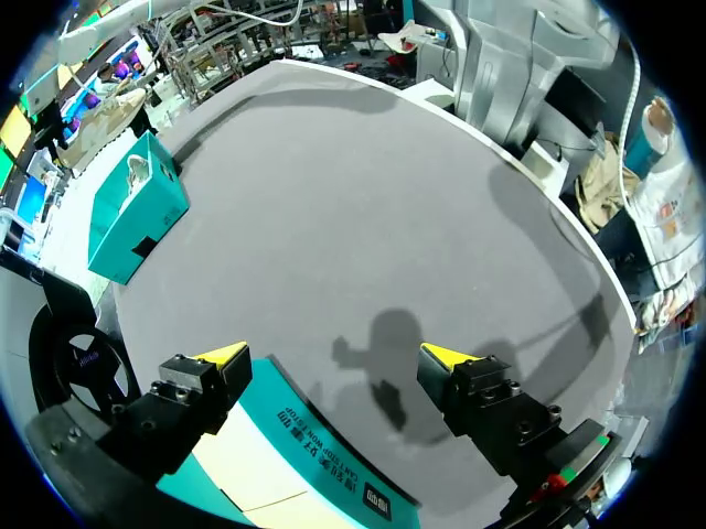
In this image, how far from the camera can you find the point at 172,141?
0.613 metres

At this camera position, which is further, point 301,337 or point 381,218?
point 381,218

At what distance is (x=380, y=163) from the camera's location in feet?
1.387

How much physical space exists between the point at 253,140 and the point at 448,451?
76.4cm

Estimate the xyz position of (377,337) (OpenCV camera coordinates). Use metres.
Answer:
(0.046, 0.105, 0.318)

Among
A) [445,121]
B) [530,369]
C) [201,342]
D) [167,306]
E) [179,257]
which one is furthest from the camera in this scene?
[445,121]

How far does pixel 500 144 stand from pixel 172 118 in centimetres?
394.7

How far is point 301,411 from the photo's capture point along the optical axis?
0.876 ft

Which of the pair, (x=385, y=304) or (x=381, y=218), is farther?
(x=381, y=218)

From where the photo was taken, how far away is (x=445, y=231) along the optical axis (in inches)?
14.12

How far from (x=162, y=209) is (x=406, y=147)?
55.5cm

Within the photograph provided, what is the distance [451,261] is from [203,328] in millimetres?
440

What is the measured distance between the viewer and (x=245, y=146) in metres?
0.504

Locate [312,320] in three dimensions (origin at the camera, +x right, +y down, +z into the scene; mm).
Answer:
(-48, 84, 339)

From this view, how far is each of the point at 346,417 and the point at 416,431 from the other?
0.344ft

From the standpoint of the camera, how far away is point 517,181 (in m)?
0.377

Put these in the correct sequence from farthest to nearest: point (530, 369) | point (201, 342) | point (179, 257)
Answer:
point (179, 257) > point (201, 342) > point (530, 369)

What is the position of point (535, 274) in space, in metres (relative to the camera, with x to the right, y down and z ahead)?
(0.335, 0.020, 0.310)

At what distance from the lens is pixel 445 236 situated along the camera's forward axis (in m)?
0.356

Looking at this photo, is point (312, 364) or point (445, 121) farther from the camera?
point (445, 121)

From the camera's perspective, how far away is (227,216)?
42.9 cm

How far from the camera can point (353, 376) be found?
30.4 cm

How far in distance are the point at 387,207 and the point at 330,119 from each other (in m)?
0.300
